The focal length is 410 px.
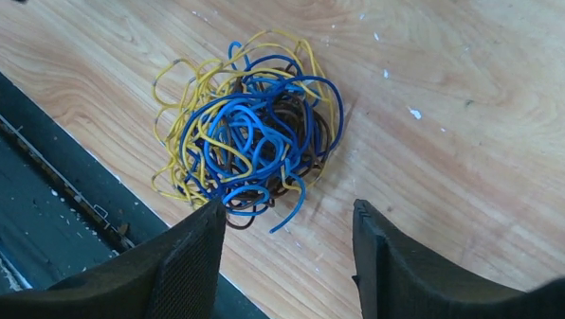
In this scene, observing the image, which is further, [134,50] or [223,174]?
[134,50]

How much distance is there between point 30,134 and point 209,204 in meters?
0.251

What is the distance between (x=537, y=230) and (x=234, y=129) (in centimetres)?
14.5

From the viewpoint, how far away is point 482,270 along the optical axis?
0.189 metres

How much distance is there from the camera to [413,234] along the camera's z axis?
202mm

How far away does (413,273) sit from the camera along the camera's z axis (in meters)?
0.078

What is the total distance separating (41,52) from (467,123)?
29.5cm

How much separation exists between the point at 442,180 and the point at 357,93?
63 millimetres

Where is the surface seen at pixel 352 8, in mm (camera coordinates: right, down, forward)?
(38, -82, 219)

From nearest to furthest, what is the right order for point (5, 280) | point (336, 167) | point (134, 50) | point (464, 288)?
1. point (464, 288)
2. point (336, 167)
3. point (134, 50)
4. point (5, 280)

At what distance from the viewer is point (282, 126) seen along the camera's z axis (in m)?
0.179

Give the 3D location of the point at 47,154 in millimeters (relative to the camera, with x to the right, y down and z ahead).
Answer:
(-172, -4, 309)

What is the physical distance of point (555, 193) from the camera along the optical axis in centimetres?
17.9

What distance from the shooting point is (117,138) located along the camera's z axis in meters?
0.275

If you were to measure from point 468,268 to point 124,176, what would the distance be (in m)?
0.212

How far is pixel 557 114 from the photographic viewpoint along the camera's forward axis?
0.591ft

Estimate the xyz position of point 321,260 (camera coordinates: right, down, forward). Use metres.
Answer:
(0.022, 0.055, 0.219)

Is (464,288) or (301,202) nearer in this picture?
(464,288)

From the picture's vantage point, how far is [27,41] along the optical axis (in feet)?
1.019

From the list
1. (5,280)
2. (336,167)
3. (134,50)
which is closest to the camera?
(336,167)

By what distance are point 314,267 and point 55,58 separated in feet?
0.775

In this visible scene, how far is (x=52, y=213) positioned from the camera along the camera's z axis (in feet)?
0.964
